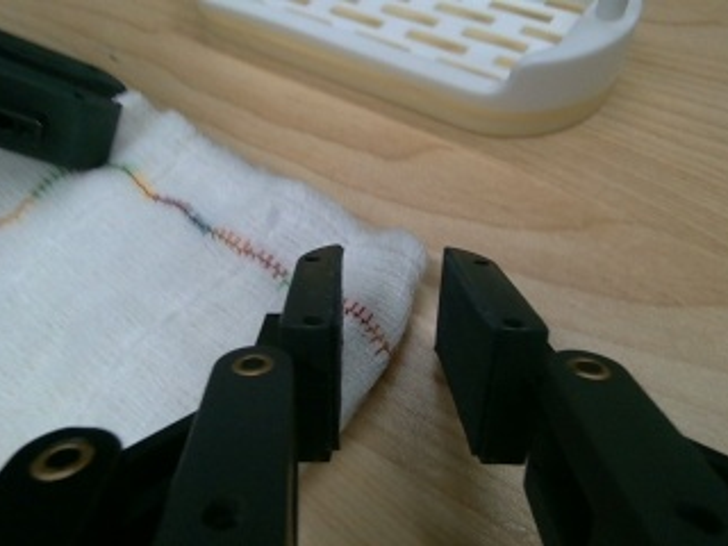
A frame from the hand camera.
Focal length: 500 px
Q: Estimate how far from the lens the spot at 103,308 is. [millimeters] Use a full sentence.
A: The depth of the spot at 103,308 is 118 mm.
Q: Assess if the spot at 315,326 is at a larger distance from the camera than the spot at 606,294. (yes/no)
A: no
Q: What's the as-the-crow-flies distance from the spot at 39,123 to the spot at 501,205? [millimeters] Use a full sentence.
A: The vector from the spot at 39,123 to the spot at 501,205 has a length of 134 mm.
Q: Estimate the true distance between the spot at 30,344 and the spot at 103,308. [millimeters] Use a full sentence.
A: The distance from the spot at 30,344 to the spot at 103,308 is 19 mm.
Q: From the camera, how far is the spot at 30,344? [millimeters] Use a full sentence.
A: The distance from the camera to the spot at 30,344 is 116 mm.
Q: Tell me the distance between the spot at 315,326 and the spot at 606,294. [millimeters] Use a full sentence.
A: The vector from the spot at 315,326 to the spot at 606,294 has a length of 80 mm.
